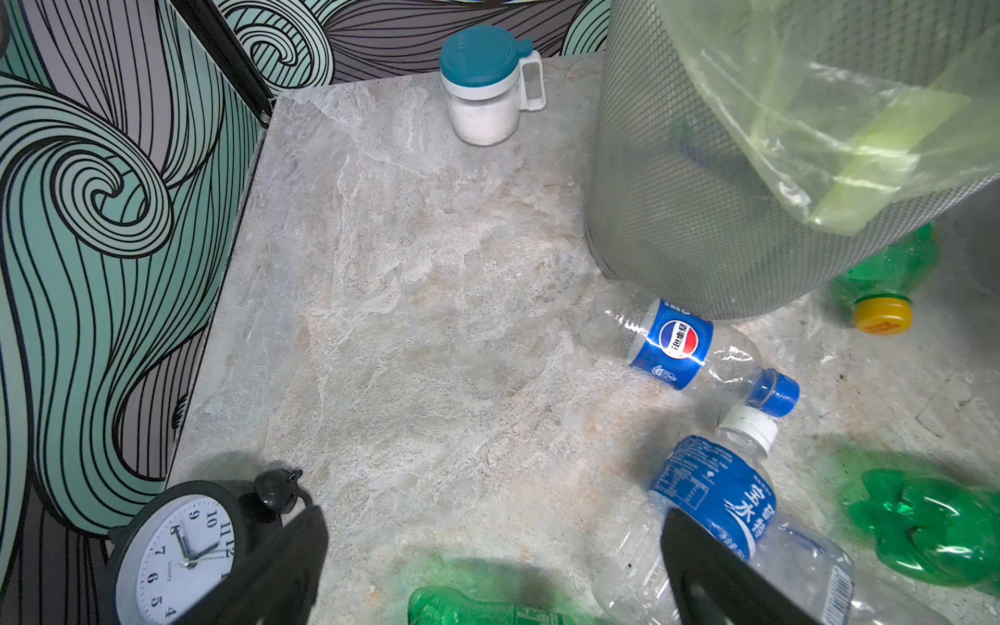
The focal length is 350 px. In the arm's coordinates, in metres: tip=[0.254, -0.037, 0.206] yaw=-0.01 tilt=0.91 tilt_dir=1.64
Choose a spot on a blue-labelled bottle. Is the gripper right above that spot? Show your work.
Blue-labelled bottle: at (703, 357)
Where the gripper would land: (515, 506)
Offset right in the image ≈ 0.141 m
Offset up in the image ≈ 0.091 m
Image right, in the arm's axes = (cos(yaw), sin(yaw)) = (cos(-0.01), sin(-0.01)) = (1.000, -0.010)
Image up, in the arm's axes = (-sin(yaw), cos(yaw)) = (0.010, 1.000)
Move = offset right × image right + offset up × image up = 0.141 × (1.000, -0.010) + 0.091 × (0.010, 1.000) = (0.142, 0.090) m
New position = tip + move = (0.254, -0.037) + (0.142, 0.090) = (0.396, 0.053) m
Length of the move = √(0.142² + 0.090²) = 0.168 m
Lined up (within 0.02 m)? 0.168 ≥ 0.02, so no
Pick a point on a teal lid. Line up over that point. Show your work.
Teal lid: at (480, 53)
Where the gripper would land: (515, 506)
Offset right in the image ≈ -0.019 m
Offset up in the image ≈ 0.396 m
Image right, in the arm's axes = (cos(yaw), sin(yaw)) = (cos(-0.01), sin(-0.01)) = (1.000, -0.010)
Image up, in the arm's axes = (-sin(yaw), cos(yaw)) = (0.010, 1.000)
Move = offset right × image right + offset up × image up = -0.019 × (1.000, -0.010) + 0.396 × (0.010, 1.000) = (-0.015, 0.396) m
New position = tip + move = (0.254, -0.037) + (-0.015, 0.396) = (0.239, 0.359) m
Length of the move = √((-0.015)² + 0.396²) = 0.396 m
Lined up before moving (within 0.02 m)? 0.396 ≥ 0.02, so no
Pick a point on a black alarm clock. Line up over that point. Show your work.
Black alarm clock: at (203, 524)
Where the gripper would land: (515, 506)
Offset right in the image ≈ -0.231 m
Offset up in the image ≈ -0.009 m
Image right, in the arm's axes = (cos(yaw), sin(yaw)) = (cos(-0.01), sin(-0.01)) = (1.000, -0.010)
Image up, in the arm's axes = (-sin(yaw), cos(yaw)) = (0.010, 1.000)
Move = offset right × image right + offset up × image up = -0.231 × (1.000, -0.010) + (-0.009) × (0.010, 1.000) = (-0.231, -0.007) m
New position = tip + move = (0.254, -0.037) + (-0.231, -0.007) = (0.023, -0.044) m
Length of the move = √((-0.231)² + (-0.007)²) = 0.231 m
Lined up before moving (within 0.02 m)? 0.231 ≥ 0.02, so no
